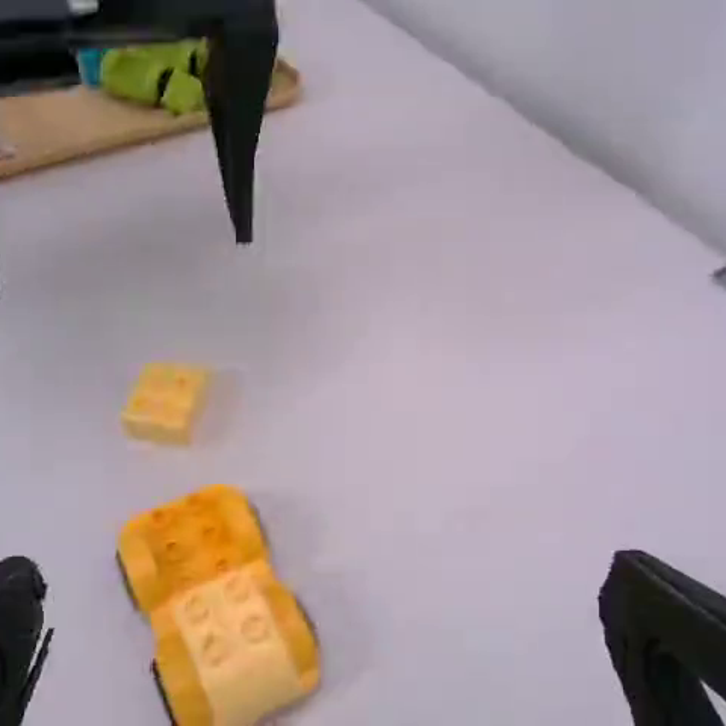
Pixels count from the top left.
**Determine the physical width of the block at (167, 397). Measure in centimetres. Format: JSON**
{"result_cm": 3.5}

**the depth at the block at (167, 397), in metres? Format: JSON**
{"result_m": 0.301}

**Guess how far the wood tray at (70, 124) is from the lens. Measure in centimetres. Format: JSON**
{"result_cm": 47.8}

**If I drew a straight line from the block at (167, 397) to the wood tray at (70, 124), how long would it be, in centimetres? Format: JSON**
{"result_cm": 30.4}

